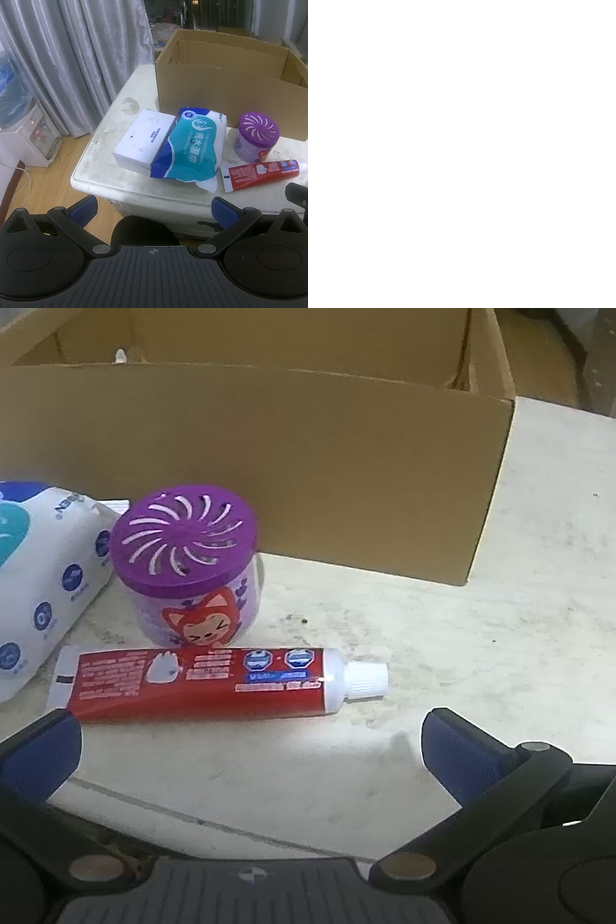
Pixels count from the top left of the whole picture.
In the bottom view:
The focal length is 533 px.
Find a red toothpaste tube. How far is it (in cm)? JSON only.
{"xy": [201, 679], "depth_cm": 21.8}
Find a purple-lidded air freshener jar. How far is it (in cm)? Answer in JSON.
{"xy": [190, 563], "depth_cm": 21.2}
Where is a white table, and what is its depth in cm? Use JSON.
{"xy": [543, 643], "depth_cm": 24.2}
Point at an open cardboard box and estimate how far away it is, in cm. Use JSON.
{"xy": [244, 456], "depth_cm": 25.0}
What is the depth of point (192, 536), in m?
0.221
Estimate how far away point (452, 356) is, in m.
0.373
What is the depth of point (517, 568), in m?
0.275
